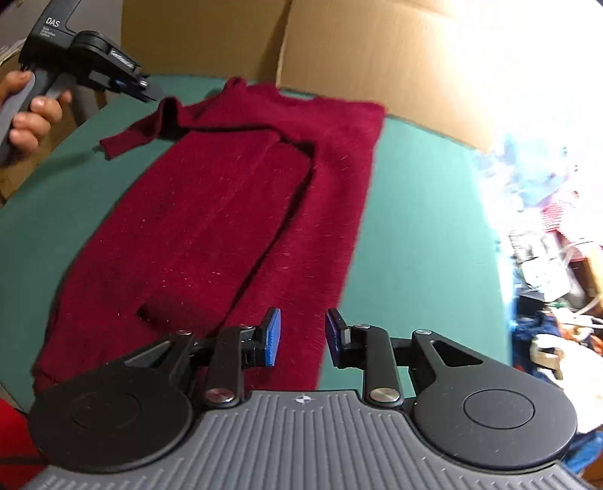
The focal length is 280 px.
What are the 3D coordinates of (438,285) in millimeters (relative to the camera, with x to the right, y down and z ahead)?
(144, 35, 281)

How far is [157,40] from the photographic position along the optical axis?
38.7 cm

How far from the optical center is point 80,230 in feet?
0.906

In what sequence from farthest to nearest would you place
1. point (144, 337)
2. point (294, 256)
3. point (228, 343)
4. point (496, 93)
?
point (496, 93)
point (294, 256)
point (144, 337)
point (228, 343)

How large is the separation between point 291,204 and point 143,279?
6.75 inches

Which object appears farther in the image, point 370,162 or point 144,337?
point 370,162

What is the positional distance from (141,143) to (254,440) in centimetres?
45.6

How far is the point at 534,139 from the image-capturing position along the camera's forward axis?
0.396m

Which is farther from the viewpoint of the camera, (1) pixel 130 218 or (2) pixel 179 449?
(1) pixel 130 218

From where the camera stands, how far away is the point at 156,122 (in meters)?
0.353

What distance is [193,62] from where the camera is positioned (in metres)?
0.422

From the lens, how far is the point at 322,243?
0.280 metres

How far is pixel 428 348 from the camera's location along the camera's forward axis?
0.265 feet

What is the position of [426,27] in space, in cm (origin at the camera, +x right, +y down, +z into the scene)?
(19.6, -36.7, 31.2)

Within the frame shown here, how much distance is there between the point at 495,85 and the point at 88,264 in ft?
2.105

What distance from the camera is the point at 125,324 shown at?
20.1 centimetres

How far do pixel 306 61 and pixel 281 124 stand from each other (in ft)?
0.487
